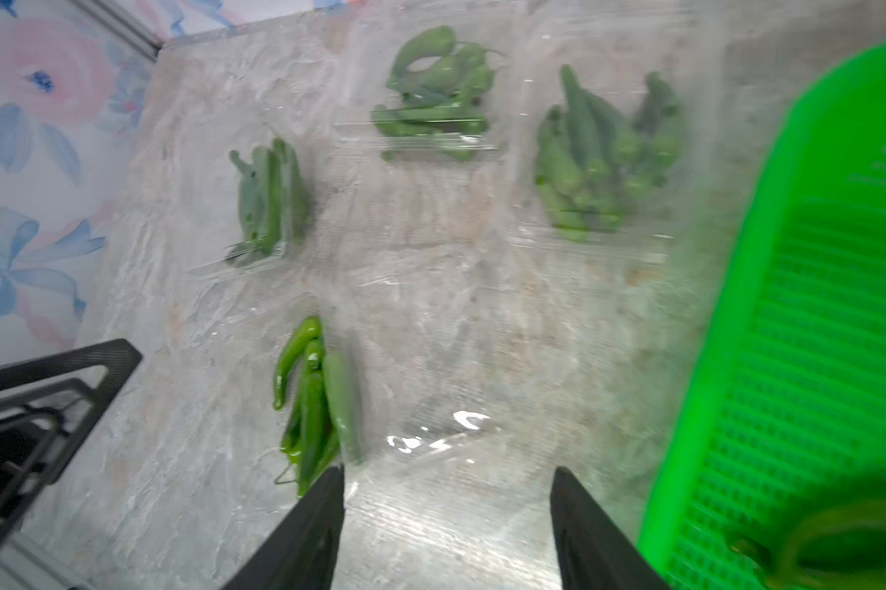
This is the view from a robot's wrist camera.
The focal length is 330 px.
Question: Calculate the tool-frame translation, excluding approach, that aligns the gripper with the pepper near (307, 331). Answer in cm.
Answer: 15cm to the left, then 9cm down

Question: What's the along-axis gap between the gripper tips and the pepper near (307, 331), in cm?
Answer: 22cm

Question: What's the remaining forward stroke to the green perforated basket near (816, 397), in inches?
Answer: 4in

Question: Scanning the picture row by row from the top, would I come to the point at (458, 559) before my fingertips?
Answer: No

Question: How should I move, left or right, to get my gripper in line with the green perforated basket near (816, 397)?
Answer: Right

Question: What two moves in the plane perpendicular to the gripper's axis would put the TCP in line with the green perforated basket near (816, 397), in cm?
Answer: 24cm to the right, then 7cm down

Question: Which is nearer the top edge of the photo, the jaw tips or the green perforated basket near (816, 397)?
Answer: The green perforated basket near (816, 397)

